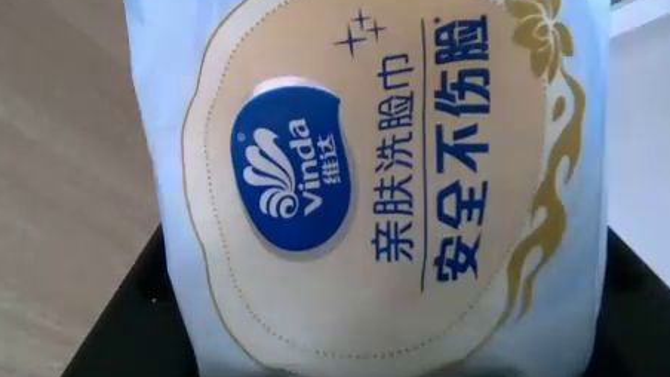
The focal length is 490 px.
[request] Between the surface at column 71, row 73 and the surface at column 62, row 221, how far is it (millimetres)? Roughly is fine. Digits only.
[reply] 126
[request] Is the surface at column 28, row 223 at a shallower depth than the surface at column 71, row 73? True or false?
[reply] true
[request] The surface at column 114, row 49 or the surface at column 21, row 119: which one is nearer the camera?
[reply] surface at column 21, row 119
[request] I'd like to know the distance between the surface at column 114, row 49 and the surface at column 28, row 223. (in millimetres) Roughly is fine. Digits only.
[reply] 185
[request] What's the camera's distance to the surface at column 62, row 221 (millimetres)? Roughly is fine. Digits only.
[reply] 350
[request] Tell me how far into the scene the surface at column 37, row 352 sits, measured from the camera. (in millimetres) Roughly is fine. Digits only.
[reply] 313
